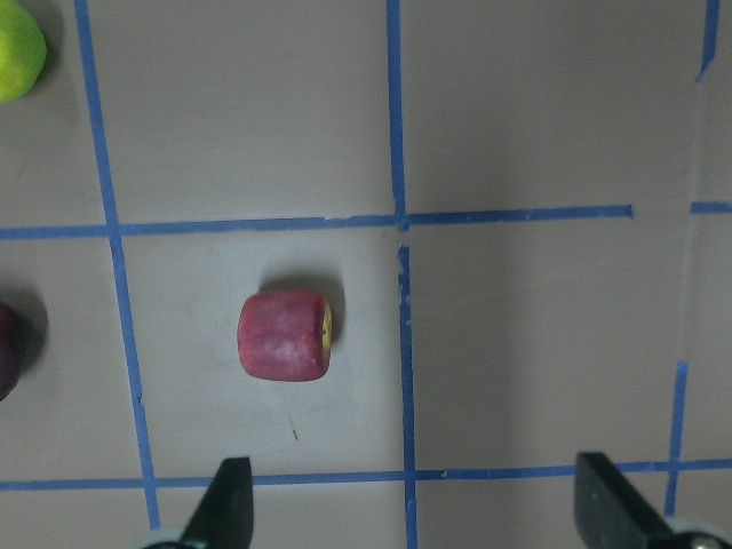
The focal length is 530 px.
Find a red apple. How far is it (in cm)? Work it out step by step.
Location: (283, 334)
Edge pixels: (238, 335), (329, 335)
Apparent size = 329 − 238 = 91 px
Physical size ≈ 7.0 cm
Depth = focal length × physical size / apparent size = 530 × 7.0 / 91 = 40.8 cm
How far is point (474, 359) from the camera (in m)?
0.47
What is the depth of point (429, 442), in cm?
48.5
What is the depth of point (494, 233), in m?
0.44
